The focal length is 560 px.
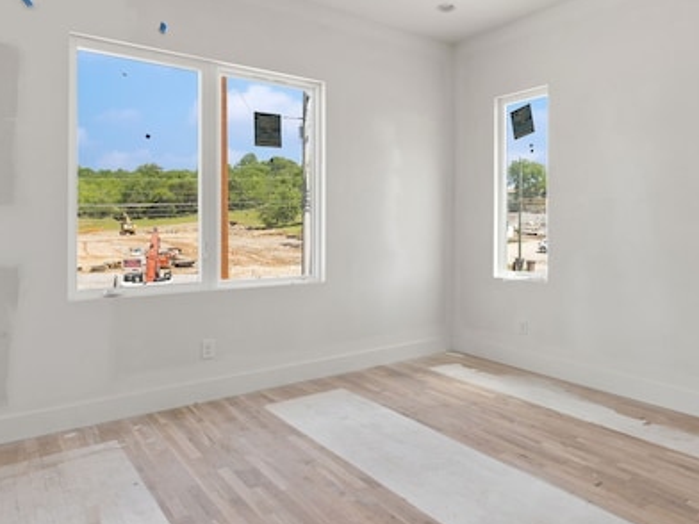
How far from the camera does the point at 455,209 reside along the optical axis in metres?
5.35

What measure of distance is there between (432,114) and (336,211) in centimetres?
142

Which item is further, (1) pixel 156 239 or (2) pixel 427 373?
(2) pixel 427 373

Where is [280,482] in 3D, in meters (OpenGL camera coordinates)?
(-0.32, -1.05, -2.78)

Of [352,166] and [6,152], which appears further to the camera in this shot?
[352,166]

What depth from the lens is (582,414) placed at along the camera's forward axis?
141 inches

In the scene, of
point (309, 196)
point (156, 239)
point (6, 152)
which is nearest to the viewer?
point (6, 152)

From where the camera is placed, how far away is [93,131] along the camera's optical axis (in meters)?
3.58

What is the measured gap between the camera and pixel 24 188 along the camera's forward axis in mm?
3299

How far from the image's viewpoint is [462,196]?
17.3 feet

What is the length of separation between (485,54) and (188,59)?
2.61 metres

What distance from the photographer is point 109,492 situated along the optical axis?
272cm

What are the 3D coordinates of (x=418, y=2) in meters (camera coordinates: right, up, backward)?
(0.54, 2.04, -4.26)

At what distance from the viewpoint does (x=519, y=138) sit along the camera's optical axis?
4.75 meters

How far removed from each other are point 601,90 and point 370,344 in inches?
108

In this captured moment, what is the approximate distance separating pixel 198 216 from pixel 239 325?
0.83 meters

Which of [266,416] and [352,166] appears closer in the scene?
[266,416]

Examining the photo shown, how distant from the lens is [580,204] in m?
4.18

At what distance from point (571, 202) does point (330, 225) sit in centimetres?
192

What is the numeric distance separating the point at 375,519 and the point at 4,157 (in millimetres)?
2750

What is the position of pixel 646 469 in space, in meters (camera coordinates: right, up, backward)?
(1.50, -1.05, -2.79)

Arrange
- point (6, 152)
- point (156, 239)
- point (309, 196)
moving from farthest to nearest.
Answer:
point (309, 196)
point (156, 239)
point (6, 152)

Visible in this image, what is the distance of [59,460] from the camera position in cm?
307
